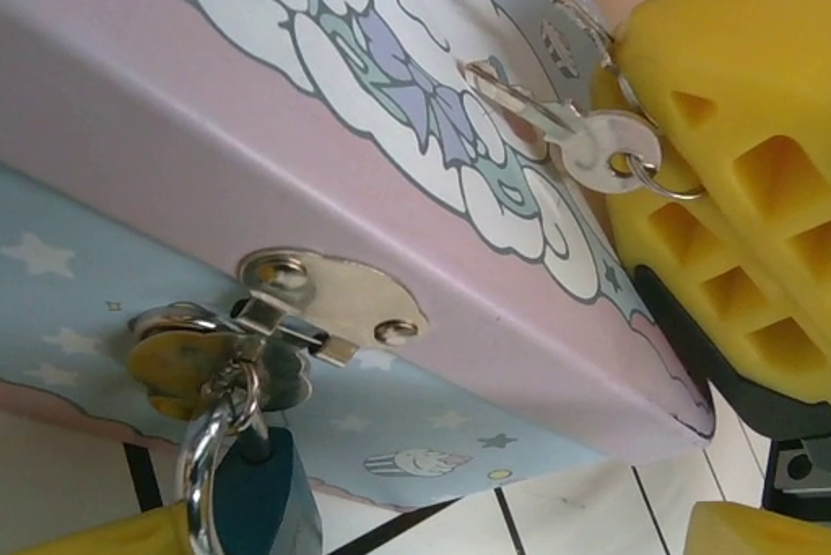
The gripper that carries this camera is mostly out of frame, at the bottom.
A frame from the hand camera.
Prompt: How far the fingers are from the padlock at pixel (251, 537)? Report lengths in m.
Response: 0.030 metres

